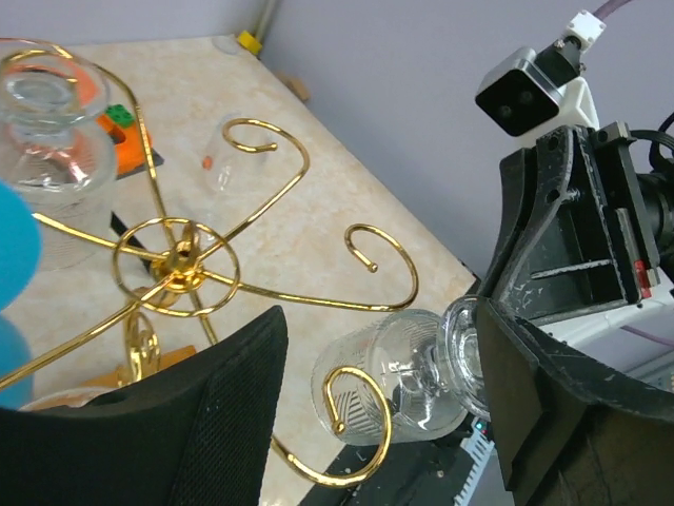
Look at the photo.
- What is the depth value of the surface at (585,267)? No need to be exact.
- ~0.22 meters
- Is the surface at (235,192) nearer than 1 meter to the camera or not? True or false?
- True
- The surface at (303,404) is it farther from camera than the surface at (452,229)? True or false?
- False
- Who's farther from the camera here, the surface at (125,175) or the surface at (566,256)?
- The surface at (125,175)
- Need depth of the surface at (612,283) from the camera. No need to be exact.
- ~0.22 meters
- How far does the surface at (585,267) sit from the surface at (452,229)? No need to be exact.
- ~0.71 meters
